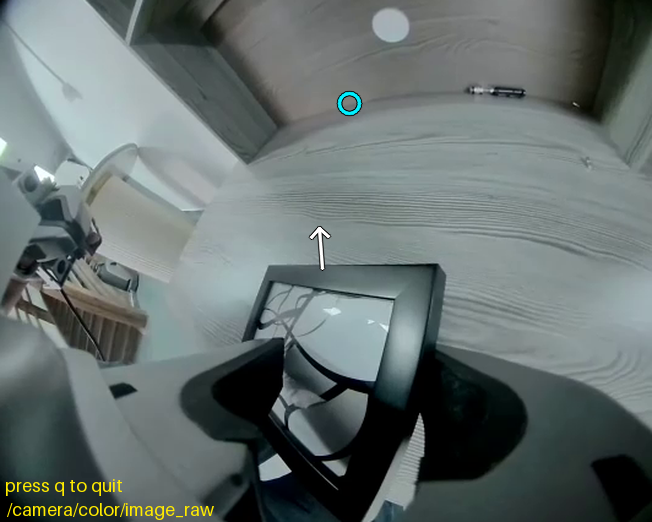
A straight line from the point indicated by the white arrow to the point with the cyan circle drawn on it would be 11.0in long.
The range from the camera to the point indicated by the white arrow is 7.4in.
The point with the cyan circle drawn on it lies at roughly 10.9in from the camera.
